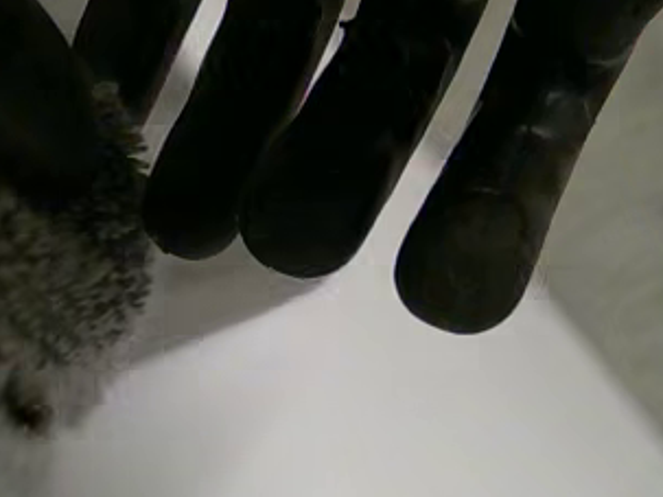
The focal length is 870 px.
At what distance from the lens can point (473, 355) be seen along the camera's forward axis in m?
0.547

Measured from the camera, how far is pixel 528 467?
509 millimetres

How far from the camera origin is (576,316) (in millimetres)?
685

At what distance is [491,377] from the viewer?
54.4 cm

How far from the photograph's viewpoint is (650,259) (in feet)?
2.157

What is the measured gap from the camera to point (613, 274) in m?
0.669

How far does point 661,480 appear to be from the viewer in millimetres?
632

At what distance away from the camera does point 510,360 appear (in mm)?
579
